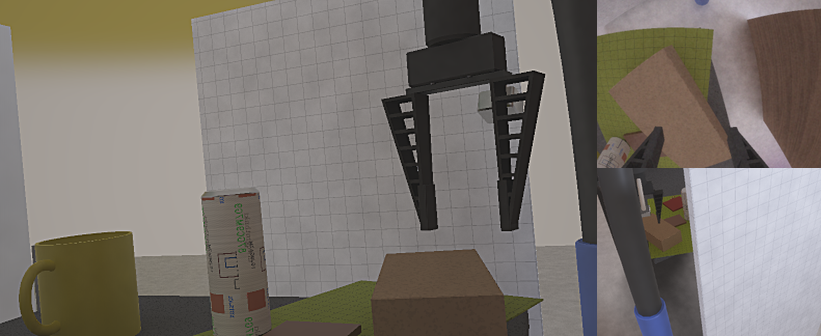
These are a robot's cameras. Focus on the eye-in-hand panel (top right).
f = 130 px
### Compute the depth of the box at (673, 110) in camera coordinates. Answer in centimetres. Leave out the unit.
14.6

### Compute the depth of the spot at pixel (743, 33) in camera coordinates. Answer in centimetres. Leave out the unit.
80.6

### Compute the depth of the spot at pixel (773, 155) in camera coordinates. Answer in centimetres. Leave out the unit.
131.1

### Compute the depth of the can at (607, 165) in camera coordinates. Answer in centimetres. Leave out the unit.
14.5

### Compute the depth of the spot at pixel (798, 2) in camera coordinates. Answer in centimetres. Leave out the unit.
73.0

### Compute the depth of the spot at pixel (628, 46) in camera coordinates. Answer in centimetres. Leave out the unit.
15.9

